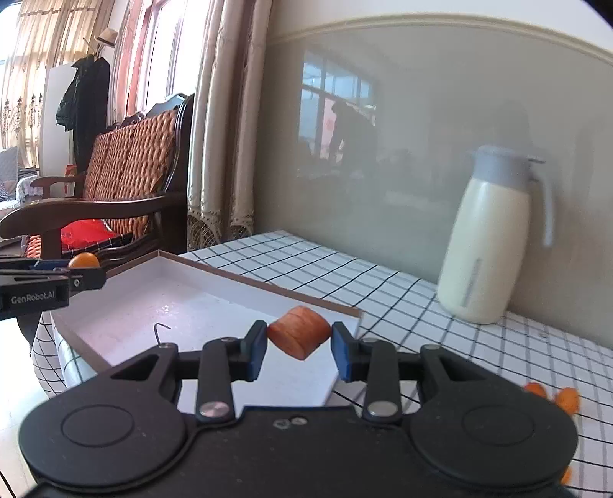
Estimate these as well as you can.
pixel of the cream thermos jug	[487, 245]
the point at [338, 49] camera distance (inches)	21.2
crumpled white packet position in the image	crumpled white packet not visible
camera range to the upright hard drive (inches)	not in view
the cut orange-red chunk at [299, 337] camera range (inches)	4.8
